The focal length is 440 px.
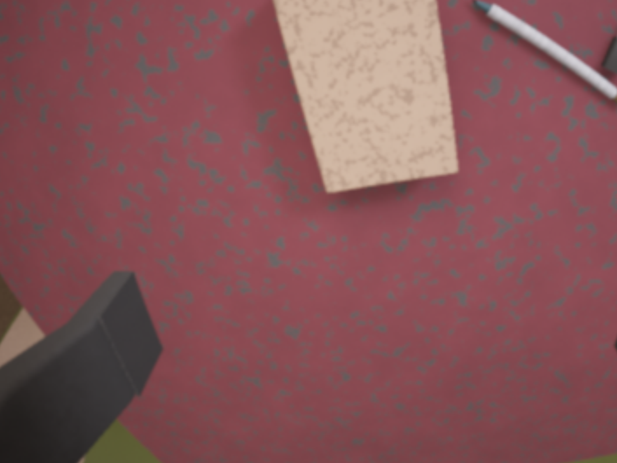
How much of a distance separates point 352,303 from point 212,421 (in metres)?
0.30

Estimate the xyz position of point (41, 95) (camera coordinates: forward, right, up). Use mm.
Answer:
(306, -219, 111)

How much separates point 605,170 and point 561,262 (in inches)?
3.66

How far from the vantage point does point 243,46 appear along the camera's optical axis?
27.0 centimetres

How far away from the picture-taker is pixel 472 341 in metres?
0.40

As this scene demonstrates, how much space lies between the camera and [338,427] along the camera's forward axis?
0.52 metres

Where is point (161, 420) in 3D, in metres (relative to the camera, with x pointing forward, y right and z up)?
(0.572, -0.218, -0.259)

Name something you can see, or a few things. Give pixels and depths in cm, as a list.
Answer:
- box (371, 72): 23.3 cm
- pen (553, 51): 23.0 cm

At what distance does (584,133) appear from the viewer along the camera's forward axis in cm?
26.4

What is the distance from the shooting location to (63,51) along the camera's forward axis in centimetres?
28.3

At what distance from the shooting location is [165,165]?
0.33 meters

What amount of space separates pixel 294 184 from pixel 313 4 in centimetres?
14.0

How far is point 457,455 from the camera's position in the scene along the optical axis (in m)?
0.54

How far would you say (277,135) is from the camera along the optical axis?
305mm
